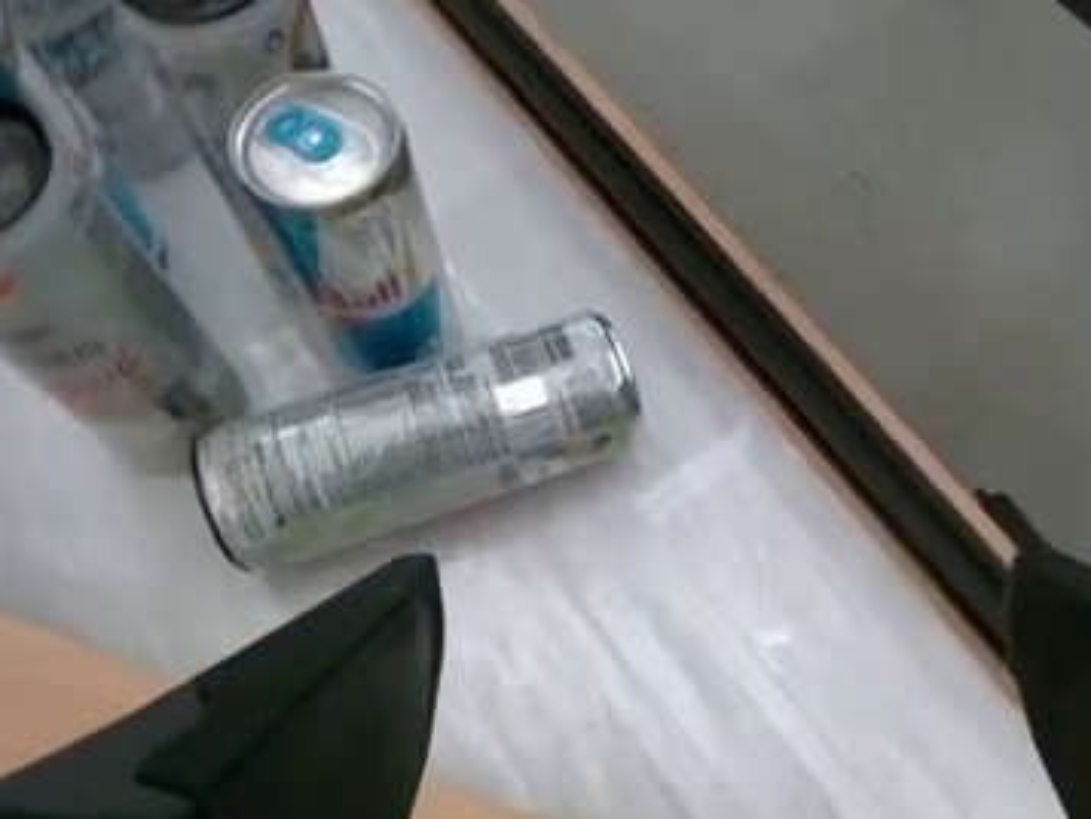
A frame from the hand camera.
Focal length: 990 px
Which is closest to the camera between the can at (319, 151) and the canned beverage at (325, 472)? can
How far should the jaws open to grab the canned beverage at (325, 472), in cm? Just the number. 5.2
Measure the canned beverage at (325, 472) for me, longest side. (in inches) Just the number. 6.1
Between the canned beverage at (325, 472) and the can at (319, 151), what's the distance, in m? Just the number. 0.108
